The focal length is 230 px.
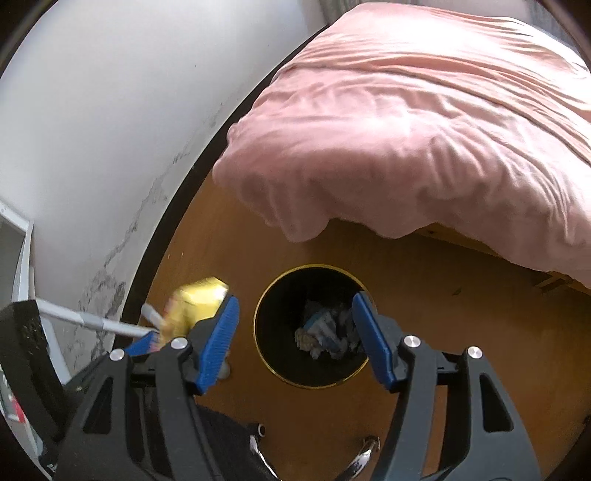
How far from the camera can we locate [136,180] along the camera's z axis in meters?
0.758

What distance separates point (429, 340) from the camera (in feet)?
1.835

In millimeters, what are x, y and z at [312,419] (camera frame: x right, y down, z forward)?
(50, 543, 551)

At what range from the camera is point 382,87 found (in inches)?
15.56

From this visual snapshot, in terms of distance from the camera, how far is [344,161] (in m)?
0.315

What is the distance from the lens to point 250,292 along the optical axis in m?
0.776

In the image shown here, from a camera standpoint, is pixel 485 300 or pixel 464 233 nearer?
pixel 464 233

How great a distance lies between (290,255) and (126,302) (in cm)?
80.4

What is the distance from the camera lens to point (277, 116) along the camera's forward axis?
0.399 metres

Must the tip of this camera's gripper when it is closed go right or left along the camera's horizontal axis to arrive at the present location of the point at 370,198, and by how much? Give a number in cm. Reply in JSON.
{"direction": "right", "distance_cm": 12.1}

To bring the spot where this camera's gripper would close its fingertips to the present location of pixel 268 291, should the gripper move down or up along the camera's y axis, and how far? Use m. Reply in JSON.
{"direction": "down", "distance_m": 0.066}

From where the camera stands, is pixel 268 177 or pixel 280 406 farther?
pixel 280 406

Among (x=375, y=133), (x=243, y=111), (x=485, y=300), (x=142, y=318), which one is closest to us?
(x=375, y=133)

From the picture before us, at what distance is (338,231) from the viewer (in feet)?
2.563

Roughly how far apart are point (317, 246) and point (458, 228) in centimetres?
48.0

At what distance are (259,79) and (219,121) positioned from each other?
0.490m

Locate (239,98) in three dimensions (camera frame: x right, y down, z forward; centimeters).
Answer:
(-35.1, -88.8, 114.3)

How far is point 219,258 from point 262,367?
17.84 inches

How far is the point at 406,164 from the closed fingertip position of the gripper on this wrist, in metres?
0.268

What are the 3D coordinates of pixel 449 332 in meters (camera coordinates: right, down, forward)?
(0.477, 0.273, 0.547)

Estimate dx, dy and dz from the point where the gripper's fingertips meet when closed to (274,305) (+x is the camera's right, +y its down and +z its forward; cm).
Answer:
(-5.4, 10.8, 39.8)

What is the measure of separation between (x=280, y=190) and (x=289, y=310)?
13.54 inches

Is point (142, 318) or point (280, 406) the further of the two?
point (142, 318)

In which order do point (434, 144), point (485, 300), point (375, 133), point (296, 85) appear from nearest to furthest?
1. point (434, 144)
2. point (375, 133)
3. point (296, 85)
4. point (485, 300)

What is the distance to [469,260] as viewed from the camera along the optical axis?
0.607 m

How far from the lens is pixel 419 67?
1.347 feet

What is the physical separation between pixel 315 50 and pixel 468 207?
667 mm
